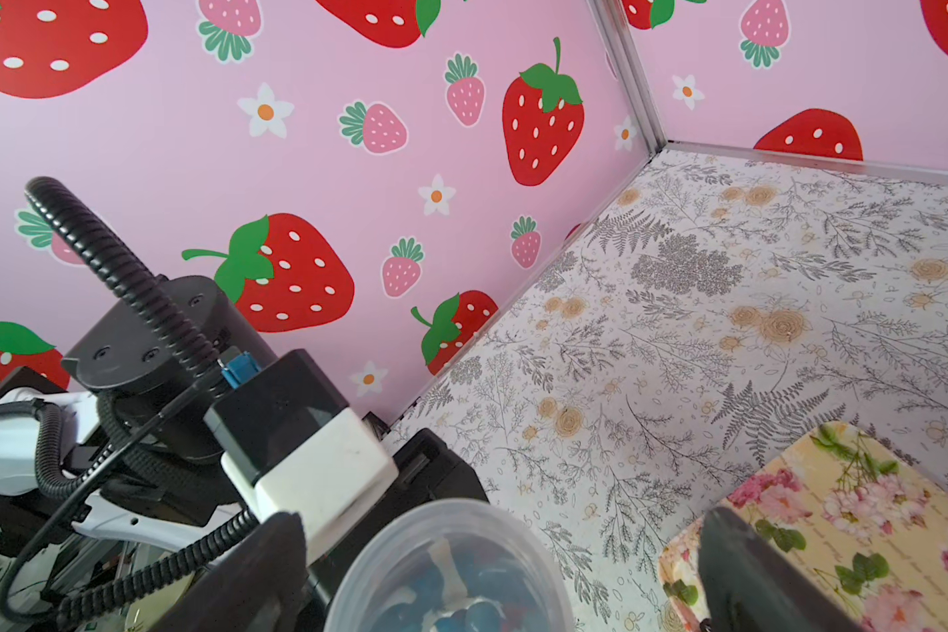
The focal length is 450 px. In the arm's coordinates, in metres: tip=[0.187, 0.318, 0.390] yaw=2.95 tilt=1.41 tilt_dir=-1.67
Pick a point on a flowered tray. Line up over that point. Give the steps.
Flowered tray: pixel (891, 537)
Spot straight below the gripper: (548, 583)
Gap right in the image ≈ 0.136 m
Gap up in the image ≈ 0.122 m
Image right, in the arm's axes = (cos(yaw), sin(yaw)) = (cos(2.95), sin(2.95)) = (-0.982, 0.190)
Image up, in the arm's axes = (-sin(yaw), cos(yaw)) = (-0.190, -0.982)
Move = gap right * image right + gap up * image up = 0.136 * (-0.982, 0.190) + 0.122 * (-0.190, -0.982) = (-0.157, -0.094) m
Target = tip + move = (0.187, 0.318) + (-0.157, -0.094) = (0.030, 0.224) m
Length of the move = sqrt((-0.157)^2 + (-0.094)^2) = 0.183 m
Lined up to begin with (within 0.02 m)? 0.183 >= 0.02, so no
